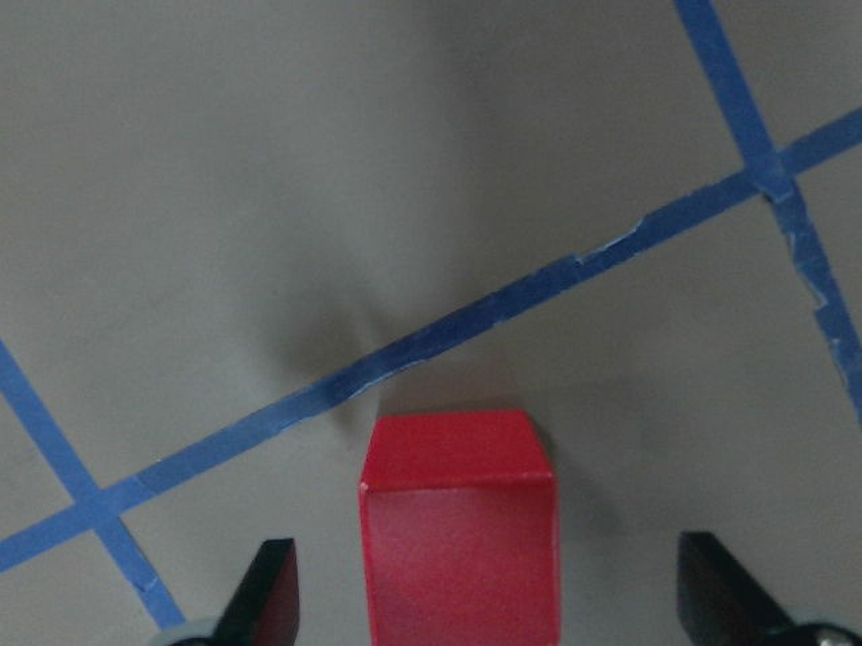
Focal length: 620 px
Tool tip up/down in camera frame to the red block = up
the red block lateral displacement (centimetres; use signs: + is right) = -0.6
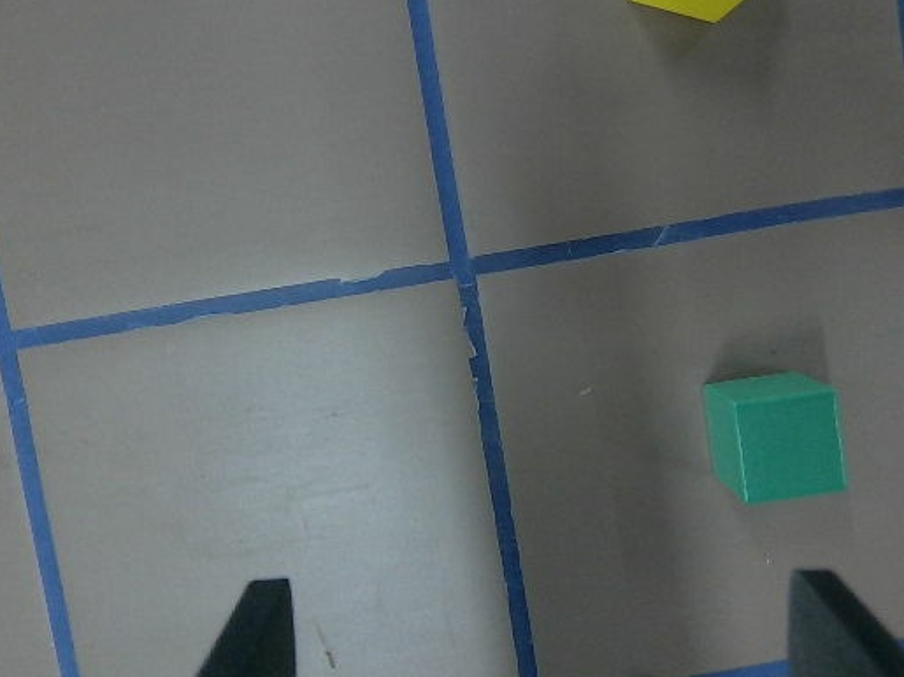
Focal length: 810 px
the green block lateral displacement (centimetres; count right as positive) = 12.4
